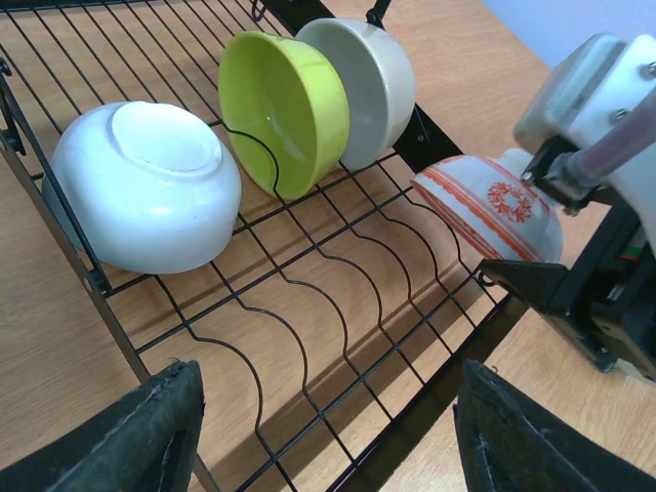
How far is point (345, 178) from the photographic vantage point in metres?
0.333

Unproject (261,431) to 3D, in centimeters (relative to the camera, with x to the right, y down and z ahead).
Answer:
(-3.8, 11.4, 24.2)

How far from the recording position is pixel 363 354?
0.952 ft

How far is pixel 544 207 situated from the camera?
226 mm

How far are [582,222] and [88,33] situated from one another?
55.1cm

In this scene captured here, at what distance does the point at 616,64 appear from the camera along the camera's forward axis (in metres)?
0.133

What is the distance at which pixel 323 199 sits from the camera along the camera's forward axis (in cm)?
34.6

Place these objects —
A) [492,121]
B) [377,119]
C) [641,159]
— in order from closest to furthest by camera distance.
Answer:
[641,159] < [377,119] < [492,121]

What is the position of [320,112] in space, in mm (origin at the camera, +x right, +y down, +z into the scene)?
(-3, -78, 239)

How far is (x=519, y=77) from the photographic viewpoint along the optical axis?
1.969ft

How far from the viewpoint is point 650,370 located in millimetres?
159

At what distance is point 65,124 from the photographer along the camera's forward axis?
0.293m

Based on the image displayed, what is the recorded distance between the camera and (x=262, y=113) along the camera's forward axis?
322 millimetres

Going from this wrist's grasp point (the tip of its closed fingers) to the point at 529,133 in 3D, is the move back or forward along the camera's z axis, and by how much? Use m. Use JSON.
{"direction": "forward", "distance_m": 0.054}

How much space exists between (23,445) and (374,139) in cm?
28.6

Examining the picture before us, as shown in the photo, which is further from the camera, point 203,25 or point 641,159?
point 203,25

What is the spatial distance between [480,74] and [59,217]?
1.806 feet

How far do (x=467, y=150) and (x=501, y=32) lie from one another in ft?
1.115

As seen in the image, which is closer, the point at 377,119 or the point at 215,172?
the point at 215,172

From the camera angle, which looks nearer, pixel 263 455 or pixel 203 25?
pixel 263 455

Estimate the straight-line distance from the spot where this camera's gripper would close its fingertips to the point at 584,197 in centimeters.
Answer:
10.7

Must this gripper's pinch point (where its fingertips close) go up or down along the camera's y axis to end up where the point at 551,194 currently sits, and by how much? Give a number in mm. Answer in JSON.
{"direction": "up", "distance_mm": 51}

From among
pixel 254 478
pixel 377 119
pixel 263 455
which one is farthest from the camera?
pixel 377 119

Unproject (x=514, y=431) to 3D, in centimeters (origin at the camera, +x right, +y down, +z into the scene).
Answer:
(3.1, 3.1, 6.5)

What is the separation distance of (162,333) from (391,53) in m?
0.242

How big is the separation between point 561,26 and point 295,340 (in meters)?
0.706

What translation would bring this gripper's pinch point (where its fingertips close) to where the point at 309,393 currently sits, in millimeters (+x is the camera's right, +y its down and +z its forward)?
(-11, 65, 168)
